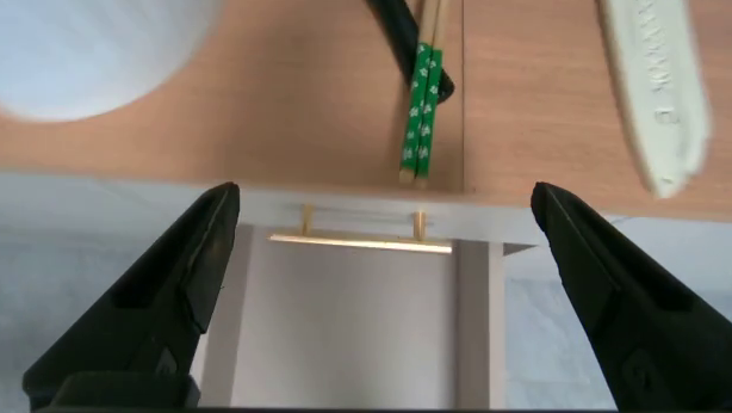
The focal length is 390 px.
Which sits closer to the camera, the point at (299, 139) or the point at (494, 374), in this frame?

Comparing the point at (299, 139) and the point at (494, 374), the smaller distance from the camera belongs to the point at (299, 139).

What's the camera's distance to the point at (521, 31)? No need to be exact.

In camera coordinates, the point at (521, 31) has a depth of 0.21 m.

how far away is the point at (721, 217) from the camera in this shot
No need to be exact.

The z-distance from the camera to the point at (721, 217) is 0.19 m.

